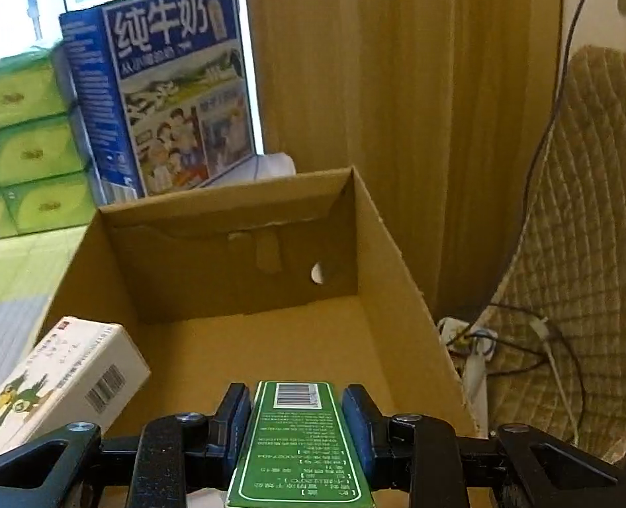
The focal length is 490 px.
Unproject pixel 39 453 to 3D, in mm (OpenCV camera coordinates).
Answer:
(-49, 35, 74)

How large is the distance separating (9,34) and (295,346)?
5.270 feet

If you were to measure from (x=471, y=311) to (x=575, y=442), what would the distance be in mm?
408

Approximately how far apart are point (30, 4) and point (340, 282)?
1602mm

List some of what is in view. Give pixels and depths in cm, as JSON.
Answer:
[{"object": "green box", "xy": [301, 465], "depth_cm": 9.4}]

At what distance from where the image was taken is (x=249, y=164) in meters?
0.721

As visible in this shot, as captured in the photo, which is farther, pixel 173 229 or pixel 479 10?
pixel 479 10

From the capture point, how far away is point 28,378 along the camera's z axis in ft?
0.528

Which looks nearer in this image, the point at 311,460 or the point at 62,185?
the point at 311,460

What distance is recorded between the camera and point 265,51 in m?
0.657

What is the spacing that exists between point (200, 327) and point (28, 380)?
0.916 ft

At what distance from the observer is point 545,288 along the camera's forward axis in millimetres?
736

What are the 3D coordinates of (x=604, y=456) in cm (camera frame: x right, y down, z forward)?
(39.8, 26.8, 54.9)

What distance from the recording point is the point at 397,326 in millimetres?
314

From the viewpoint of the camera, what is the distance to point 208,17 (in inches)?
23.04

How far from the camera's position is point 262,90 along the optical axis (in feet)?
2.261

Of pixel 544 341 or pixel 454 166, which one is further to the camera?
pixel 454 166

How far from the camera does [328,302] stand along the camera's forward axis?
1.485ft
